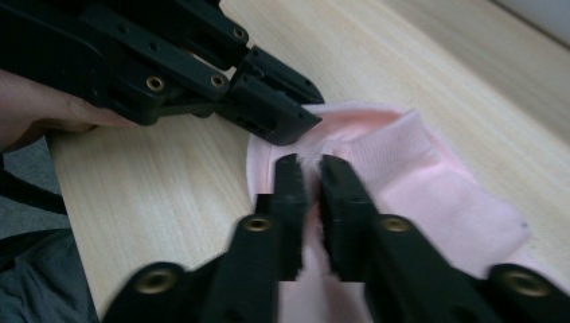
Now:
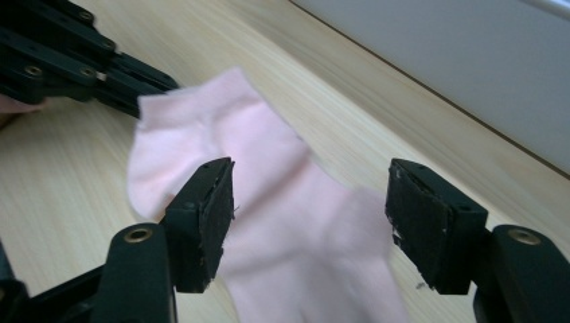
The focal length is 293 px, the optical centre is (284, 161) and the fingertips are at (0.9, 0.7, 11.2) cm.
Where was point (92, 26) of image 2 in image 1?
[218, 5]
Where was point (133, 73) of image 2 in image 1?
[268, 77]
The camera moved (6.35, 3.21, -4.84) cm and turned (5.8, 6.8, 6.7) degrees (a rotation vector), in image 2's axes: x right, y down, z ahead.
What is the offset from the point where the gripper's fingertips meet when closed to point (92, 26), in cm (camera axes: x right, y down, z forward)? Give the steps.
Match in image 1: (218, 5)
Lens distortion: small
Without the rotation = (218, 5) rotated by (-5.8, -6.8, -6.7) degrees = (168, 47)
Parallax in x = 168 − 92 = 76 px
Pixels from centre = 168 − 284 = -116 px
Depth = (focal length × move right − pixels from centre × move ahead) ÷ parallax = (293 × 6.35 − (-116) × (-4.84)) ÷ 76 = (1860.55 − 561.44) ÷ 76 = 1299.11 ÷ 76 = 17.1 cm
Right of the camera ≈ -11.4 cm
Down from the camera ≈ -8.0 cm
From the fingertips = (right, down, depth) − fingertips = (-11.4, -8.0, 17.1) − (0.9, 0.7, 11.2) = (-12.3, -8.7, 5.9) cm
Is that point where the fingertips would close? no
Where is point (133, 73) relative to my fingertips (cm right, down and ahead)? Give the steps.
Match in image 1: (268, 77)
Lens distortion: small
Without the rotation = (268, 77) rotated by (-5.8, -6.8, -6.7) degrees = (226, 112)
Parallax in x = 226 − 133 = 93 px
Pixels from centre = 226 − 284 = -58 px
Depth = (focal length × move right − pixels from centre × move ahead) ÷ parallax = (293 × 6.35 − (-58) × (-4.84)) ÷ 93 = (1860.55 − 280.72) ÷ 93 = 1579.83 ÷ 93 = 17.0 cm
Right of the camera = (x − centre x) × depth ÷ focal length = (133 − 284) × 17.0 ÷ 293 = -8.8 cm
Down from the camera = (y − centre y) × depth ÷ focal length = (73 − 161) × 17.0 ÷ 293 = -5.1 cm
From the fingertips = (right, down, depth) − fingertips = (-8.8, -5.1, 17.0) − (0.9, 0.7, 11.2) = (-9.7, -5.8, 5.8) cm
Is that point where the fingertips would close? no
